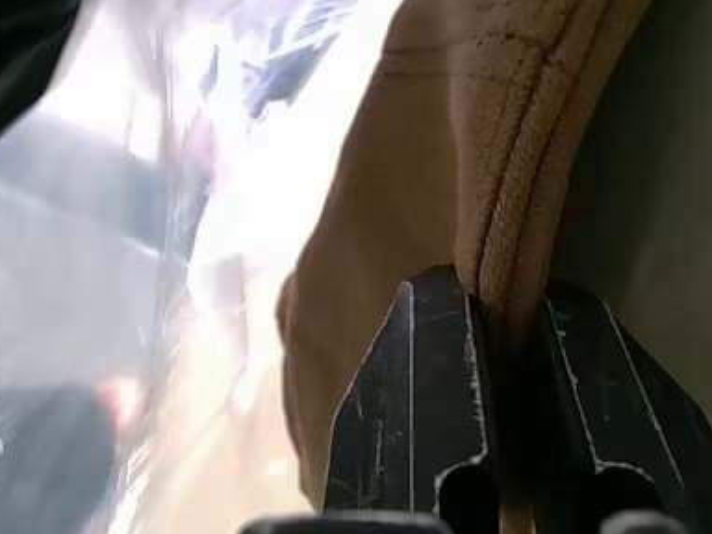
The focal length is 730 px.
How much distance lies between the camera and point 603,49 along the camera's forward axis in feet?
0.254

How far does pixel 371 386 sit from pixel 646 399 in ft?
0.087

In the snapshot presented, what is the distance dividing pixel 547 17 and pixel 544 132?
0.013 meters

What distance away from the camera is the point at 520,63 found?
0.265 ft

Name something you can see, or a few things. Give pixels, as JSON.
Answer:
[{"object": "cap", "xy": [466, 102]}, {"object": "clear plastic bag", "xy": [95, 193]}]

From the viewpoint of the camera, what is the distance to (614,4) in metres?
0.077

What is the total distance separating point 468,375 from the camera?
0.069 meters

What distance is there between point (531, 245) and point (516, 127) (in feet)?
0.043

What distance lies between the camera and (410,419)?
66 millimetres

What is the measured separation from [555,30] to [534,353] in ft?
0.115

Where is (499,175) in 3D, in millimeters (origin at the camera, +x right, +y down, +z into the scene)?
(16, -10, 79)

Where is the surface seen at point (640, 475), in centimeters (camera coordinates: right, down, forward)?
(2.5, 1.8, 6.2)

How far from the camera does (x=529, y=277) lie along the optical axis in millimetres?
79

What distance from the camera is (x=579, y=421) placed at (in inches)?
2.61

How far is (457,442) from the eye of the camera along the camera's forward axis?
63mm
